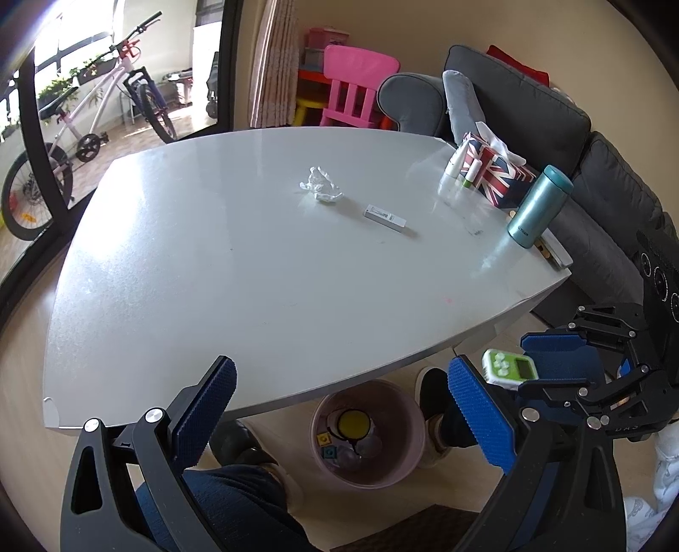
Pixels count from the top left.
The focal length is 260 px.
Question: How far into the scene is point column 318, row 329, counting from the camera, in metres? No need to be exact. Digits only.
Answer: 0.24

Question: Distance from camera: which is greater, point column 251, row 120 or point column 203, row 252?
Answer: point column 251, row 120

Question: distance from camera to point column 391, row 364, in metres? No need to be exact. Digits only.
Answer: 0.23

